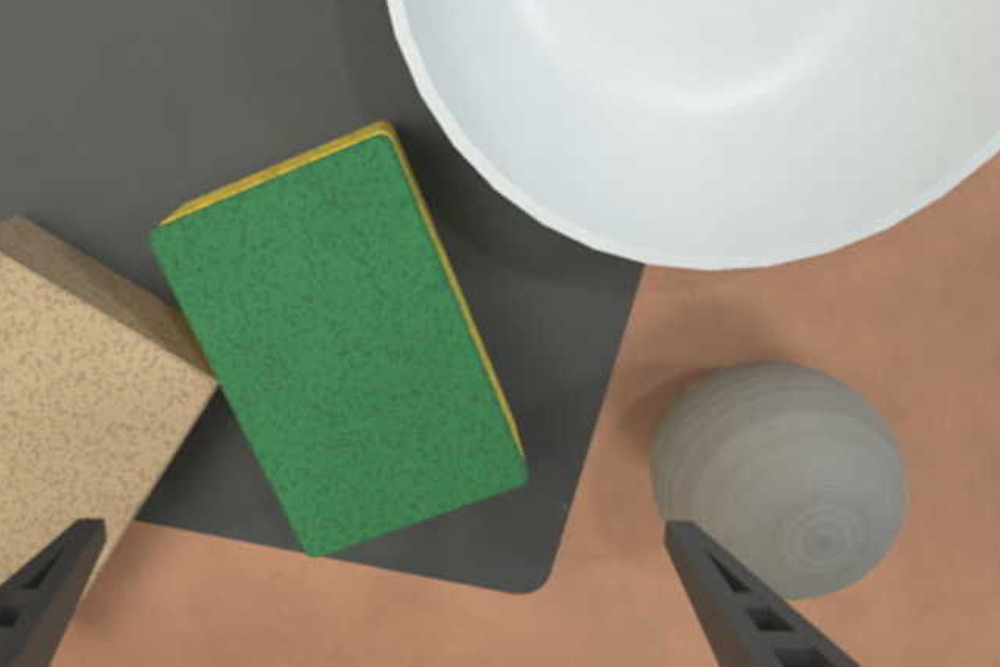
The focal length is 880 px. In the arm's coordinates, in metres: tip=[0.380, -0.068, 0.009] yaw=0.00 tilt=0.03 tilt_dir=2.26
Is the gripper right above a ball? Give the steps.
Ball: pixel (782, 474)
Going straight down, the gripper lands at: (390, 361)
Error right in the image ~ 0.084 m
Error up in the image ~ -0.018 m
Image right, in the arm's axes = (cos(yaw), sin(yaw)) = (cos(0.00), sin(0.00)) = (1.000, 0.000)
Image up, in the arm's axes = (-sin(yaw), cos(yaw)) = (0.000, 1.000)
Move = error right * image right + error up * image up = 0.084 * (1.000, 0.000) + (-0.018) * (0.000, 1.000) = (0.084, -0.018) m
Target = tip + move = (0.380, -0.068) + (0.084, -0.018) = (0.464, -0.086) m
Distance to move = sqrt(0.084**2 + (-0.018)**2) = 0.086 m
Lined up (within 0.02 m)? 0.086 >= 0.02, so no
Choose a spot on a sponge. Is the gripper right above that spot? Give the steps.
Sponge: pixel (343, 342)
Going straight down, the gripper lands at: (390, 361)
Error right in the image ~ -0.011 m
Error up in the image ~ 0.005 m
Image right, in the arm's axes = (cos(yaw), sin(yaw)) = (cos(0.00), sin(0.00)) = (1.000, 0.000)
Image up, in the arm's axes = (-sin(yaw), cos(yaw)) = (0.000, 1.000)
Move = error right * image right + error up * image up = -0.011 * (1.000, 0.000) + 0.005 * (0.000, 1.000) = (-0.011, 0.005) m
Target = tip + move = (0.380, -0.068) + (-0.011, 0.005) = (0.369, -0.063) m
Distance to move = sqrt((-0.011)**2 + 0.005**2) = 0.012 m
Lined up (within 0.02 m)? 0.012 < 0.02, so yes
